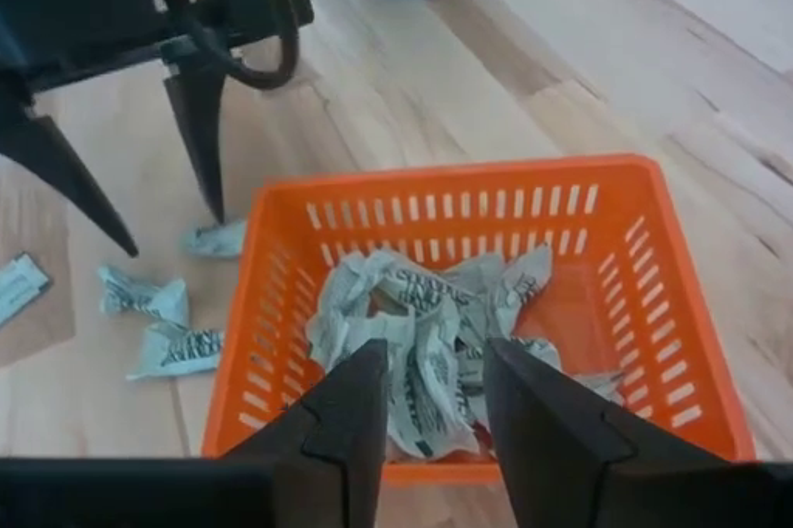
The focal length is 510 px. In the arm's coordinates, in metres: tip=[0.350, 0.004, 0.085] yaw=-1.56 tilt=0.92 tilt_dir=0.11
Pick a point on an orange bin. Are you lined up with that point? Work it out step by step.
Orange bin: pixel (620, 312)
Going straight down, the gripper lands at: (447, 438)
Gap right in the image ≈ 0.071 m
Gap up in the image ≈ 0.049 m
Image right, in the arm's axes = (cos(yaw), sin(yaw)) = (cos(-1.56), sin(-1.56)) = (0.011, -1.000)
Image up, in the arm's axes = (-sin(yaw), cos(yaw)) = (1.000, 0.011)
Move = gap right * image right + gap up * image up = 0.071 * (0.011, -1.000) + 0.049 * (1.000, 0.011) = (0.050, -0.070) m
Target = tip + move = (0.350, 0.004) + (0.050, -0.070) = (0.400, -0.066) m
Distance to move = sqrt(0.050^2 + (-0.070)^2) = 0.086 m
Lined up (within 0.02 m)? 0.086 >= 0.02, so no
